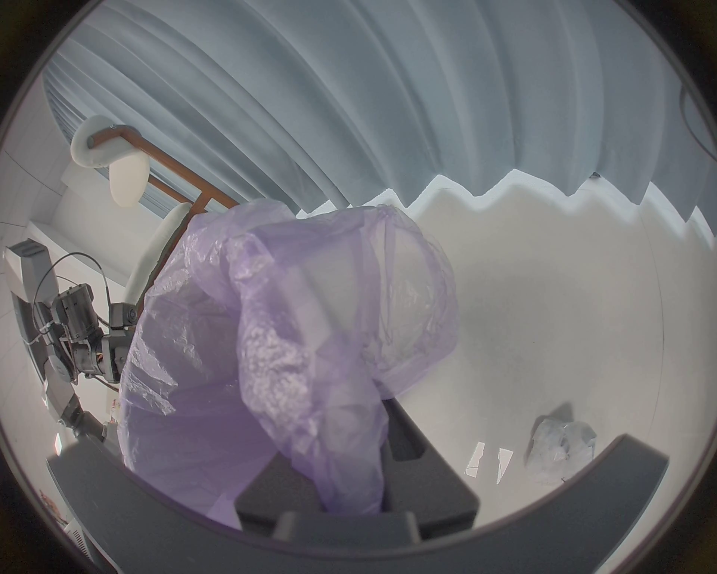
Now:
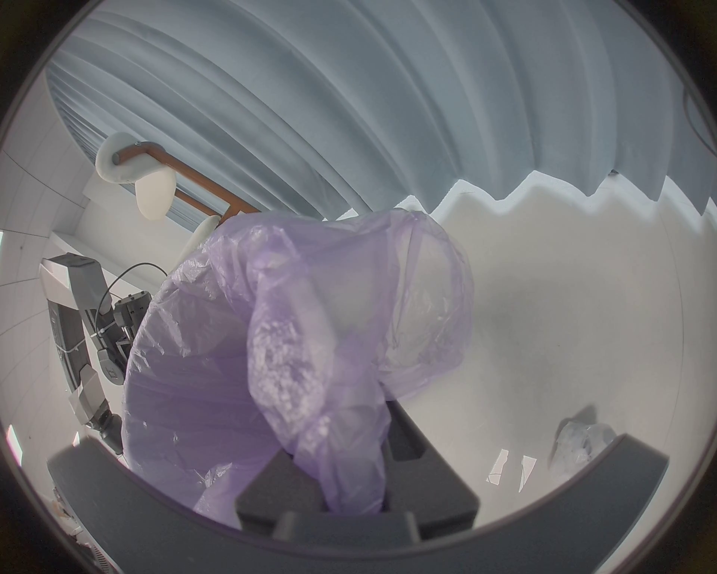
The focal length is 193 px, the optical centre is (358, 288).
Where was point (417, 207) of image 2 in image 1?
[394, 201]
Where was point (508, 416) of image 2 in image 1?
[484, 411]
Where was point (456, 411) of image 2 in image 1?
[431, 406]
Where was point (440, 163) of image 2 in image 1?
[420, 157]
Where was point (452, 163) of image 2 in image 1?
[432, 158]
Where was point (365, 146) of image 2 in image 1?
[344, 137]
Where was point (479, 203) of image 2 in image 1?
[457, 199]
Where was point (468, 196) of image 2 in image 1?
[446, 192]
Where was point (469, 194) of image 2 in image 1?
[448, 190]
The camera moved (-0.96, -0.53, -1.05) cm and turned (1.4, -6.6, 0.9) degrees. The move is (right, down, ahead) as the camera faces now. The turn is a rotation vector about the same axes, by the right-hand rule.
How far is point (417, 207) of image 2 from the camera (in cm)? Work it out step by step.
In image 1: (394, 201)
Lens distortion: small
Without the rotation = (394, 201) rotated by (-1.4, 6.6, -0.9) degrees = (416, 204)
Parallax in y = 204 - 207 = -3 px, too small to triangulate
Depth by eye ≈ 56.5 cm
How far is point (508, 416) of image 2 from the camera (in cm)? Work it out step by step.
In image 1: (484, 411)
Lens distortion: too large to triangulate
Depth by eye ≈ 22.5 cm
